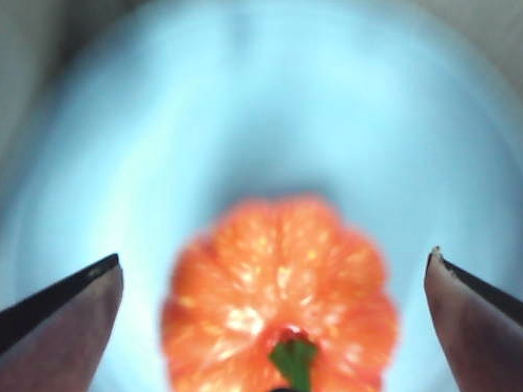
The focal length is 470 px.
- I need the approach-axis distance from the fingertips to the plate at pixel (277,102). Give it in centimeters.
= 7.7
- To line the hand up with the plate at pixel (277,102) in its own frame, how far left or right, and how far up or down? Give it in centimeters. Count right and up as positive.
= 0.1, 2.9
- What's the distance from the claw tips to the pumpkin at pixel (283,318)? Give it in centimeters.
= 1.6
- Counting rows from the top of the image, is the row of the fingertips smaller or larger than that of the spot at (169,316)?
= smaller
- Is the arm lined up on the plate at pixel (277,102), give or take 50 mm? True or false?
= true
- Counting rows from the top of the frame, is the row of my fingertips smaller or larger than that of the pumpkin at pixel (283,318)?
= smaller
